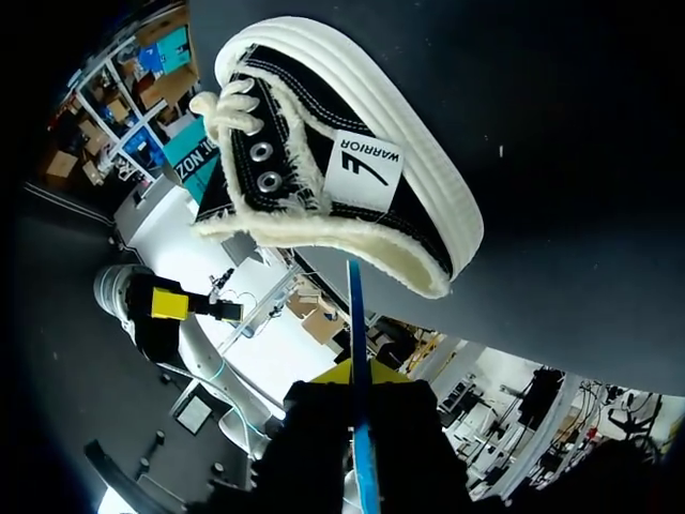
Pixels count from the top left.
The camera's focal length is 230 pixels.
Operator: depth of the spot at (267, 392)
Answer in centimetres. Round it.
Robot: About 296 centimetres.
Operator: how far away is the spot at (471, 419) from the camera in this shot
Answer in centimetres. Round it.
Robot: That's 256 centimetres.
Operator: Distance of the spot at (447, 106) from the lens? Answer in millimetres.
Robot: 84 millimetres or so.
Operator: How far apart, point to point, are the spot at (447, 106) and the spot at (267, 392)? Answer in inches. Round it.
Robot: Best guess: 148 inches.
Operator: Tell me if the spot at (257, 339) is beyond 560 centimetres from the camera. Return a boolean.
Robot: False
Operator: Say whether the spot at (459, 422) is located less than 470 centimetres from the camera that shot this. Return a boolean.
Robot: True
